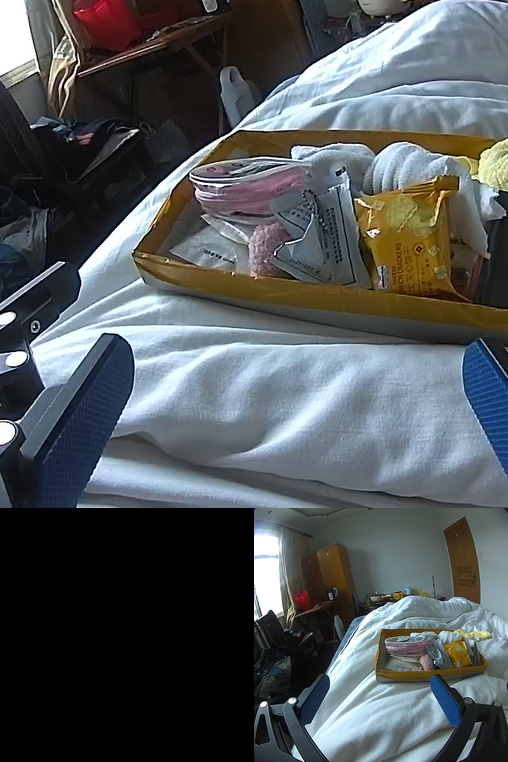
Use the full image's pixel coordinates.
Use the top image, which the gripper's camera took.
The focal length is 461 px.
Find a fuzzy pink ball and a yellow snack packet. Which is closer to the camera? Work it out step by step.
Fuzzy pink ball: at (263, 253), depth ≈ 28.4 cm
Yellow snack packet: at (405, 245), depth ≈ 25.7 cm
Comparison: 25.7 < 28.4
Closer: yellow snack packet
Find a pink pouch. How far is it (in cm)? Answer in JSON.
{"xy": [245, 180], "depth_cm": 31.0}
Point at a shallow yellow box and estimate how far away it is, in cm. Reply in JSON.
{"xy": [342, 293], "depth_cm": 26.1}
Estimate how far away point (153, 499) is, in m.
0.168
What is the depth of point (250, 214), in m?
0.322
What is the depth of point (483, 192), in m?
0.262
